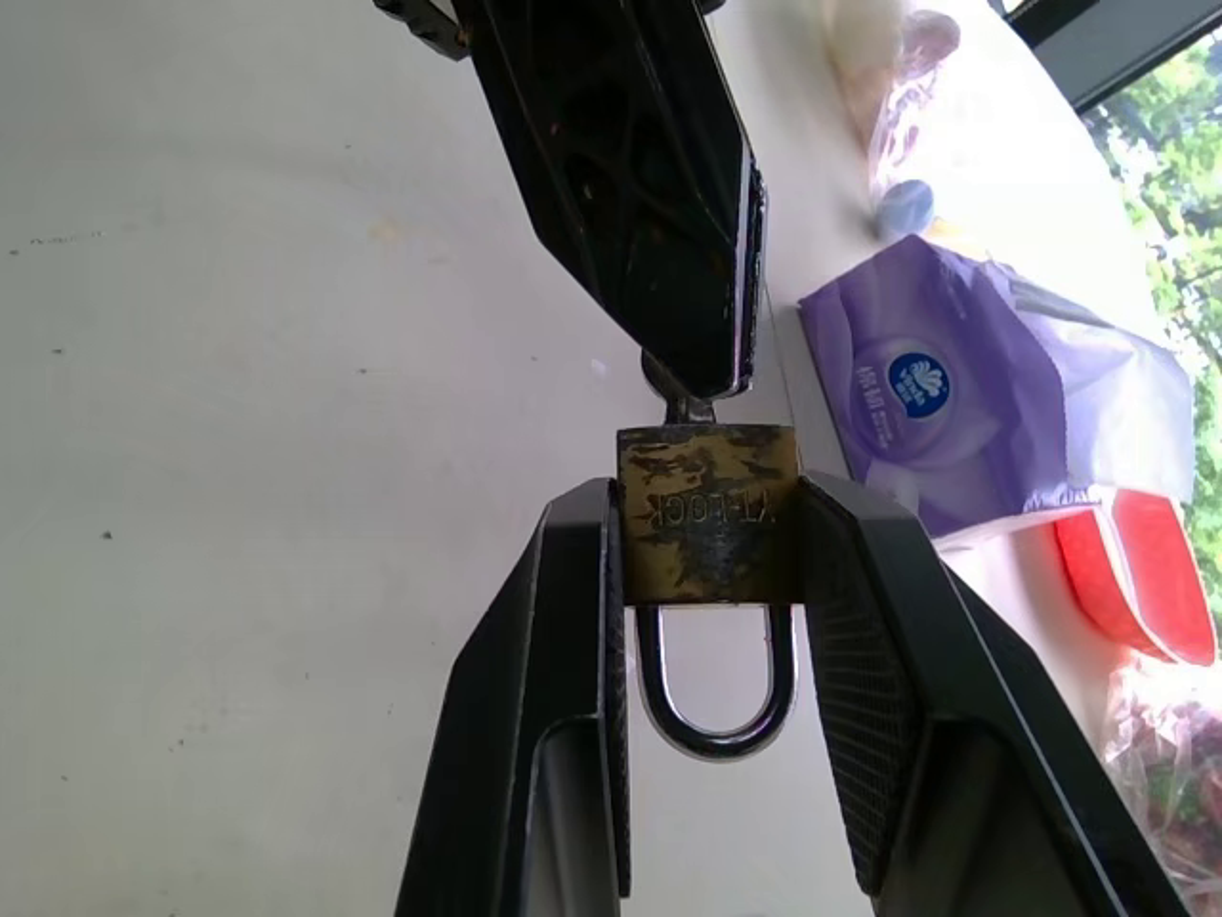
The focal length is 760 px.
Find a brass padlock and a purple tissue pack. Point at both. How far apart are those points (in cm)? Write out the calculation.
Brass padlock: at (707, 488), depth ≈ 9.5 cm
Purple tissue pack: at (990, 402), depth ≈ 27.3 cm
Gap in the image plane ≈ 13.0 cm
Depth gap = 27.3 − 9.5 = 17.8 cm
Distance = √(gap in the image plane² + depth gap²) = √(13.0² + 17.8²) = 22.0 cm
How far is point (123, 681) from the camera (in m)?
0.140
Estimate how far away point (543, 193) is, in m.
0.104
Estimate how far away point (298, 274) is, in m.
0.195
